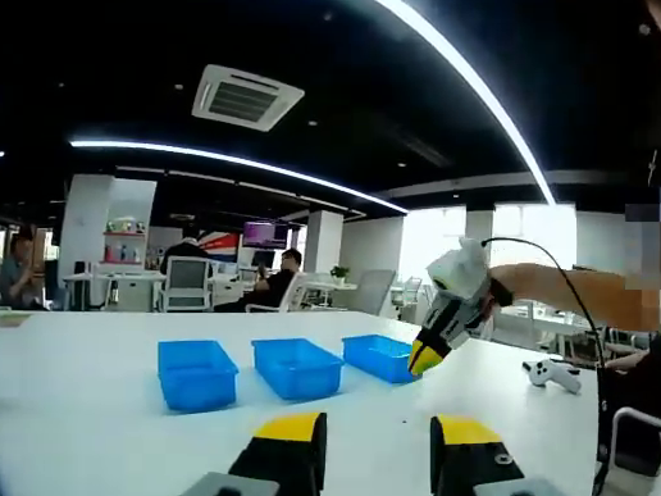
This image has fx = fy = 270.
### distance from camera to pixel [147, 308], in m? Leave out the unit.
2.477

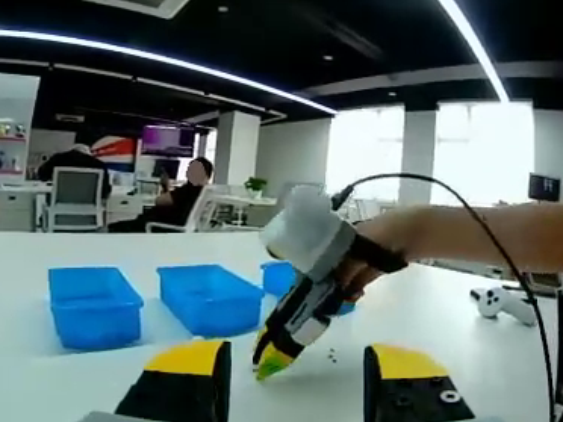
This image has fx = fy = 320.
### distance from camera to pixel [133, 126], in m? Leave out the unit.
5.179

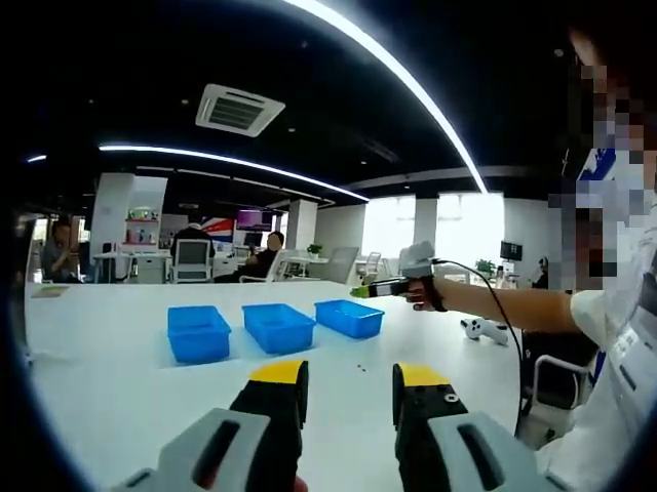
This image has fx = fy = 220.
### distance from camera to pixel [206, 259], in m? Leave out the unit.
2.232

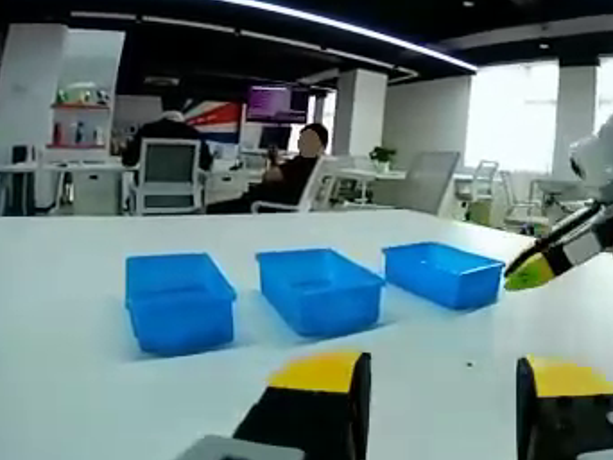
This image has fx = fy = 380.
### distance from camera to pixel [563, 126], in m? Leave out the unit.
3.498

